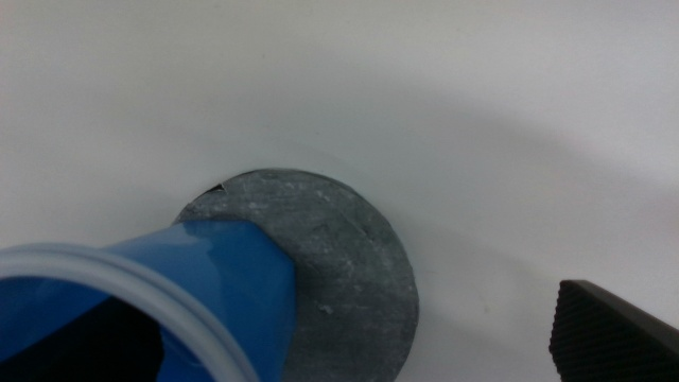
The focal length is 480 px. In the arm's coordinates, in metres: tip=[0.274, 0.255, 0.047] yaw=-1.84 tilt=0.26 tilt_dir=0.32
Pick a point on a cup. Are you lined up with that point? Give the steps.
Cup: pixel (202, 287)
Spot straight below the gripper: (376, 273)
Offset right in the image ≈ -0.042 m
Offset up in the image ≈ 0.006 m, ignoring height (the point only appears below the landing spot because of the viewpoint)
Image right, in the arm's axes = (cos(yaw), sin(yaw)) = (cos(-1.84), sin(-1.84)) = (-0.266, -0.964)
Image up, in the arm's axes = (-sin(yaw), cos(yaw)) = (0.964, -0.266)
Move = offset right · image right + offset up · image up = -0.042 · (-0.266, -0.964) + 0.006 · (0.964, -0.266) = (0.017, 0.039) m
Target = tip + move = (0.274, 0.255) + (0.017, 0.039) = (0.291, 0.294) m
Distance to move = √(0.017² + 0.039²) = 0.043 m
Lined up (within 0.02 m)? 0.043 ≥ 0.02, so no
